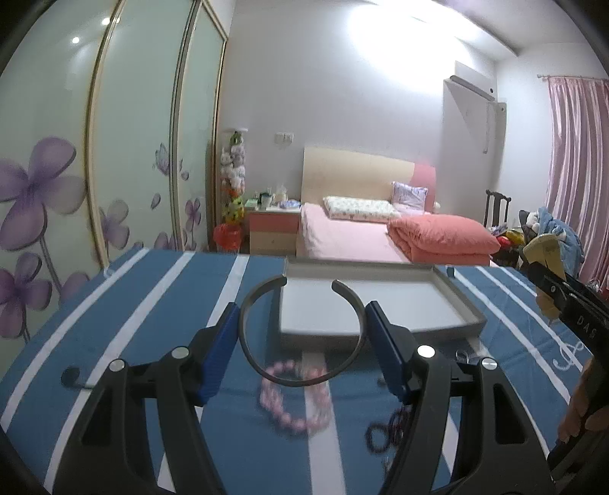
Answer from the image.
range pixel (414, 308) to pixel (245, 72) (m)	2.4
range pixel (219, 410) to pixel (401, 93) (m)	2.7
range pixel (338, 213) to pixel (169, 67) (m)	1.7
